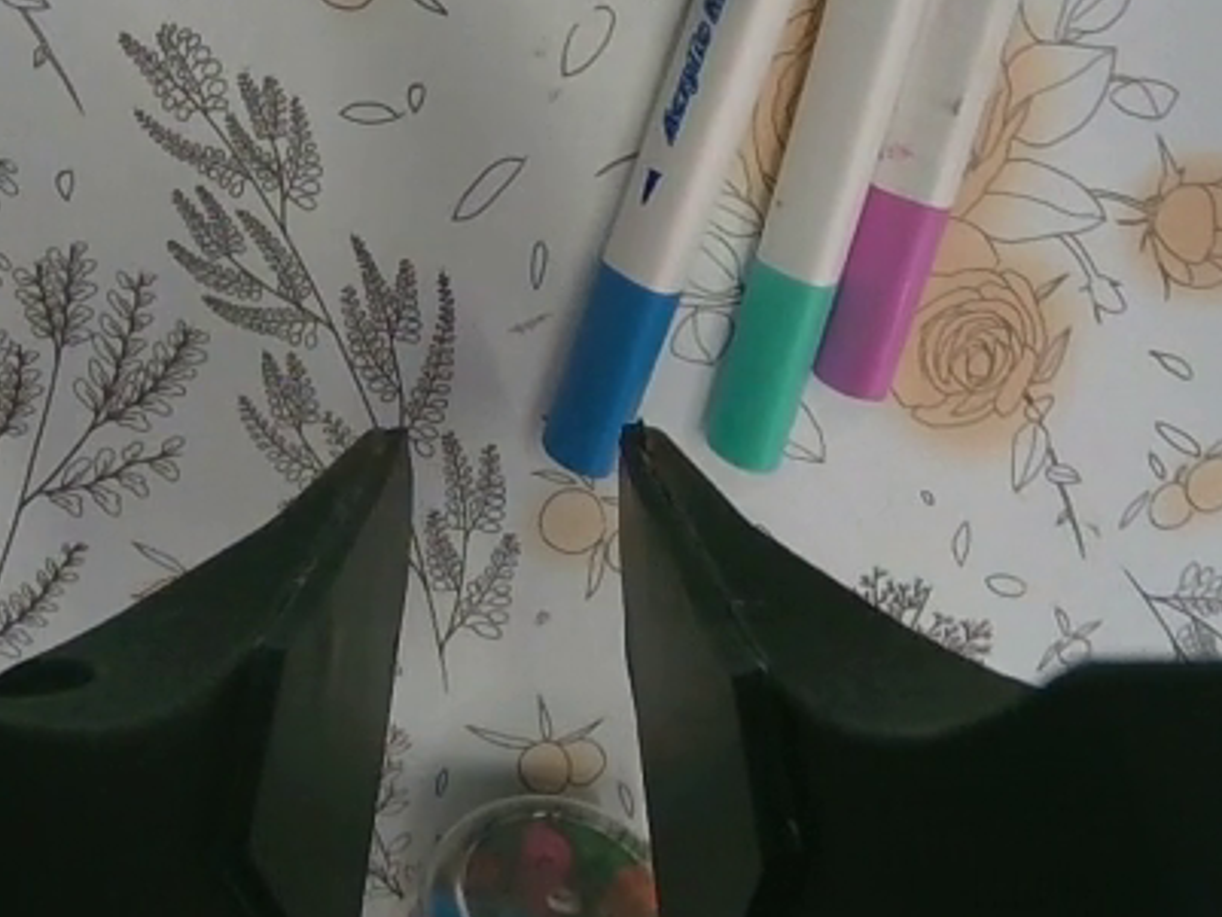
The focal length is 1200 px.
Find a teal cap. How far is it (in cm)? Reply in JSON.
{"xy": [781, 315], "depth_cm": 17.0}
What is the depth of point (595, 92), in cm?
16.8
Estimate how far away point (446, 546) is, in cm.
18.9
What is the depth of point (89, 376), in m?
0.175
